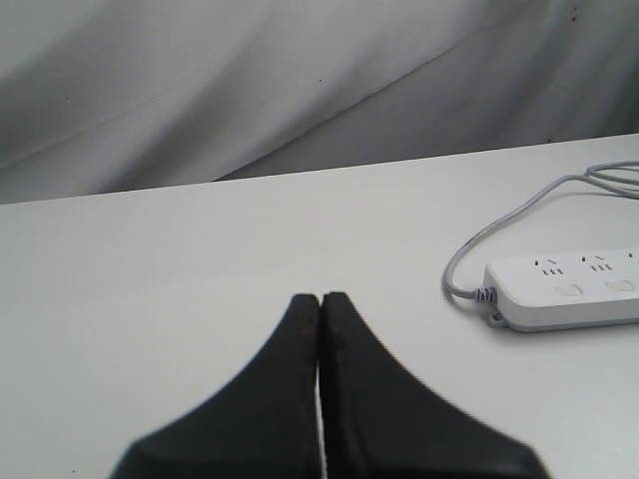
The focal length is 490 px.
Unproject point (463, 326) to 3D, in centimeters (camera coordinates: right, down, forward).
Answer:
(11.8, 8.9, 39.9)

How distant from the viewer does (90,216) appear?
0.629 m

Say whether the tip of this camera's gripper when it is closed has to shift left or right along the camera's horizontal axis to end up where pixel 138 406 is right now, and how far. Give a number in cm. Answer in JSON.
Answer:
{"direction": "left", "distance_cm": 12.9}

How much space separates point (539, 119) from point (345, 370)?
111.3 cm

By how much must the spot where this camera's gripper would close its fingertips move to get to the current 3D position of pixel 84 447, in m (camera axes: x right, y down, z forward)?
(-0.154, 0.119, 0.205)

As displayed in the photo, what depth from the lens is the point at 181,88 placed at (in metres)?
0.873

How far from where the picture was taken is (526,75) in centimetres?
101.2

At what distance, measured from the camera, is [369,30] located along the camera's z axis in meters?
0.906

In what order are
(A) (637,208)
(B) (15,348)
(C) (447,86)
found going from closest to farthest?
(B) (15,348), (A) (637,208), (C) (447,86)

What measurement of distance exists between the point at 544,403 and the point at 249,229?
35.1 cm

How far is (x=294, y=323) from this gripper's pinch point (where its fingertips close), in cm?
2.4

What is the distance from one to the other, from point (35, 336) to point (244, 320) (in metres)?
0.179

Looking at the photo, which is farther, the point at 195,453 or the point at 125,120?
the point at 125,120

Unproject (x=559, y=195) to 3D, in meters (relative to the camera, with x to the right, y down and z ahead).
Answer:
(0.292, -0.027, 0.599)

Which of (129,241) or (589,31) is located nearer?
(129,241)

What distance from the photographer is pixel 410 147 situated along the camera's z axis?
1036mm

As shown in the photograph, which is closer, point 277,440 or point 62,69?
point 277,440

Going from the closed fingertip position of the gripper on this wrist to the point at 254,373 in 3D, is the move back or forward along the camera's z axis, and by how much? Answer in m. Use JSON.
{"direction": "back", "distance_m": 0.040}

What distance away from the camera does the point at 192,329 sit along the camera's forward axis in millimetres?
421

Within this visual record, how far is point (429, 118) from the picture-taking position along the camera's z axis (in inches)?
39.91

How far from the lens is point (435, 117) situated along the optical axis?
1015 millimetres

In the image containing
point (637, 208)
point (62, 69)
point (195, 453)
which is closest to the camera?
point (195, 453)

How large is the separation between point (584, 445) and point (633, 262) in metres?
0.176

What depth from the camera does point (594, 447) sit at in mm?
300

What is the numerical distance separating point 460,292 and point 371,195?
0.762 feet

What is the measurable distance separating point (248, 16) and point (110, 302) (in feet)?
1.886

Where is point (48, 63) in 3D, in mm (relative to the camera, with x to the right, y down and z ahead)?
(-436, -249, 804)
